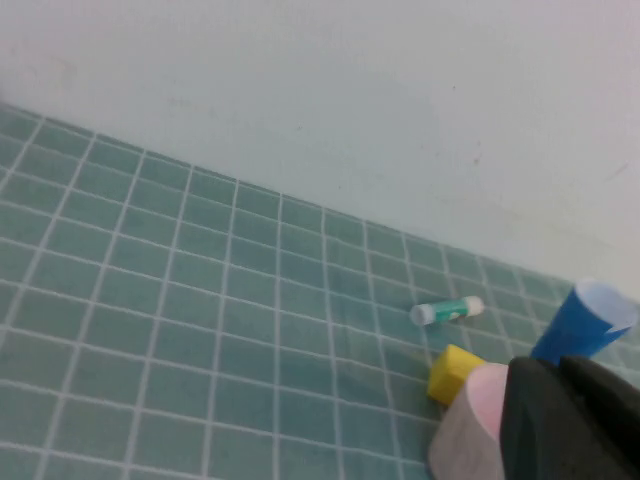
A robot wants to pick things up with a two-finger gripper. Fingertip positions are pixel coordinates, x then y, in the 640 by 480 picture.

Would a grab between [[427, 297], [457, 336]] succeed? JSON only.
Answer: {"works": true}

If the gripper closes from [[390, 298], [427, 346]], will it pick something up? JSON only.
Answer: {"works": false, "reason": "slips"}

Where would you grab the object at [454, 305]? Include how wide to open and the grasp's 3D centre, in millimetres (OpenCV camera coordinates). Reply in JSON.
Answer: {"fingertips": [[436, 300], [458, 331]], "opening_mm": 40, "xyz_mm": [122, 67, 599]}

